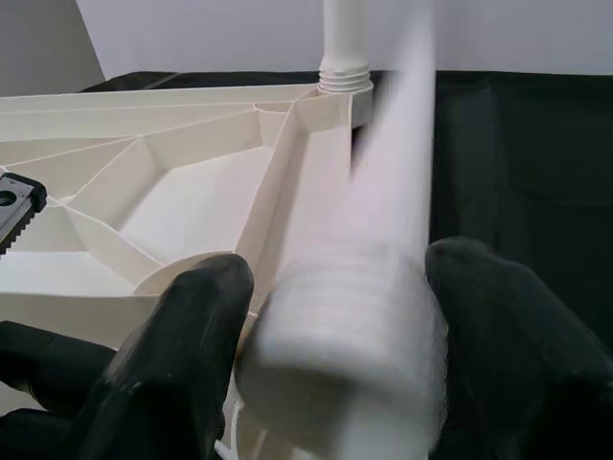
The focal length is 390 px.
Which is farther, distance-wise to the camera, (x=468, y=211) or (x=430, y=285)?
(x=468, y=211)

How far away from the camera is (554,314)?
0.204 feet

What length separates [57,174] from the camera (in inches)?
10.07

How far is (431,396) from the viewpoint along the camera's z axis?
0.077 meters

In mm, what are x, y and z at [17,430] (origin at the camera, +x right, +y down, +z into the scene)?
(-73, 51, 97)

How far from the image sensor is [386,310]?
0.265 feet

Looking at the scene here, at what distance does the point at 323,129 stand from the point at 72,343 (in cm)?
25.9

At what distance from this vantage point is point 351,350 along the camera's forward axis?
0.073 meters

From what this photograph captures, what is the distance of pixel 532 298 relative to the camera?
6.5 centimetres

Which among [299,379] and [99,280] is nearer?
[299,379]

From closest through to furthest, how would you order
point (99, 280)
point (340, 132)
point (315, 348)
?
point (315, 348), point (99, 280), point (340, 132)

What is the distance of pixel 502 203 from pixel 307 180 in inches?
5.27

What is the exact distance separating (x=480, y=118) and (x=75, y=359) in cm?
39.2

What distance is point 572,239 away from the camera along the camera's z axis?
230 mm

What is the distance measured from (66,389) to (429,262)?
0.101 meters

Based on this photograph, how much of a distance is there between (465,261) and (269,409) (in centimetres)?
5.3

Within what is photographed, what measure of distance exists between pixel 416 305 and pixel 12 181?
0.115m

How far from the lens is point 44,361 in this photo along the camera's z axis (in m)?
0.107

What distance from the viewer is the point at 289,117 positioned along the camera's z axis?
29.6cm

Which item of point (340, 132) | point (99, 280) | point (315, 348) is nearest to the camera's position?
point (315, 348)

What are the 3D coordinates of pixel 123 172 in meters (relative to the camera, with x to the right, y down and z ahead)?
(-0.122, -0.035, 0.254)

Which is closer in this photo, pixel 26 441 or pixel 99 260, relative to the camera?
pixel 26 441

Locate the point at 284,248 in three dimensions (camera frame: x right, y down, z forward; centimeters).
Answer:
(-1.2, 1.2, 20.1)
